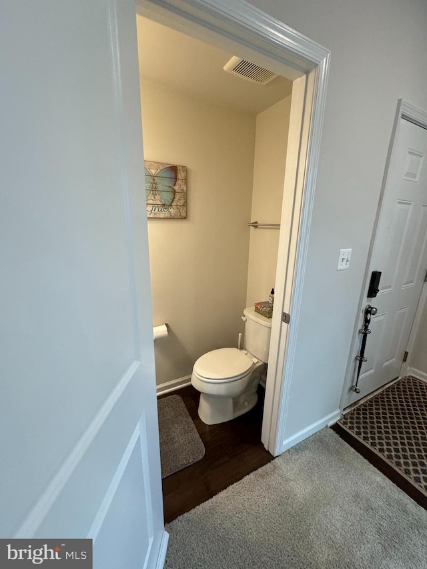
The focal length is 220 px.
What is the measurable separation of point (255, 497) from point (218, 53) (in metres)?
2.33

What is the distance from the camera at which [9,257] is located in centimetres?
27

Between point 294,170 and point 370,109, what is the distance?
0.51 metres

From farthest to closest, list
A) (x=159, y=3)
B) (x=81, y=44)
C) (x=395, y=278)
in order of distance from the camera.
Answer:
1. (x=395, y=278)
2. (x=159, y=3)
3. (x=81, y=44)

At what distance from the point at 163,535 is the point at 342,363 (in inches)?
53.0

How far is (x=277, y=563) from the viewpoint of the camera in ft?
3.10

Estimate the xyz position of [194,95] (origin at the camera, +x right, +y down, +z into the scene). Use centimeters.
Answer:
(-13, -134, 159)

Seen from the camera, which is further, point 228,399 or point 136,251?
point 228,399

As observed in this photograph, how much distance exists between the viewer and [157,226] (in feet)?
5.41

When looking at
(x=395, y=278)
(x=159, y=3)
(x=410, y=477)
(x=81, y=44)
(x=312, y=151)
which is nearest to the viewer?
(x=81, y=44)

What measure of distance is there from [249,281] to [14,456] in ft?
6.53

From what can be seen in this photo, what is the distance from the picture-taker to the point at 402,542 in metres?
1.01

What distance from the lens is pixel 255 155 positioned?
6.23ft

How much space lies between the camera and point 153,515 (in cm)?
86

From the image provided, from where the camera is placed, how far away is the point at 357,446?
1459mm

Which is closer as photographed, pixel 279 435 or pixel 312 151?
pixel 312 151

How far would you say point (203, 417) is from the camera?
1.66 metres

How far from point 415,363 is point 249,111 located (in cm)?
267

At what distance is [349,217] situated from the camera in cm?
118

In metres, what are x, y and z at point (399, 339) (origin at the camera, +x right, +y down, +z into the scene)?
(1.59, 0.47, 1.92)

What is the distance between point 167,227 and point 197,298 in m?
0.65

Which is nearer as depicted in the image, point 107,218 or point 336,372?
point 107,218

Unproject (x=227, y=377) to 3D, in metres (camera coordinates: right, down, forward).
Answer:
(0.09, 0.62, 1.49)
